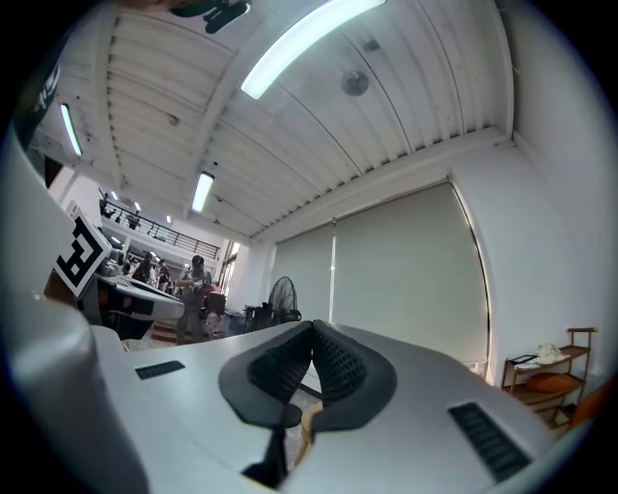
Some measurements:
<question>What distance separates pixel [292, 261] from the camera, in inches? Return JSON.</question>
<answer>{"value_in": 122.3}</answer>
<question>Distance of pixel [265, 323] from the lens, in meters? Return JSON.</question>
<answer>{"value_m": 2.139}</answer>
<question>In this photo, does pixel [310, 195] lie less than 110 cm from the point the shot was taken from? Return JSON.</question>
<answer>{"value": false}</answer>
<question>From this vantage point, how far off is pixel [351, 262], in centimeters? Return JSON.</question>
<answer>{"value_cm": 209.1}</answer>
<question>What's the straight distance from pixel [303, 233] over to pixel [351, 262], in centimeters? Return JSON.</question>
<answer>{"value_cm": 140.5}</answer>
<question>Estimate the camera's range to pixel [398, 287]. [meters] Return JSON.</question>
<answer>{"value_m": 1.520}</answer>
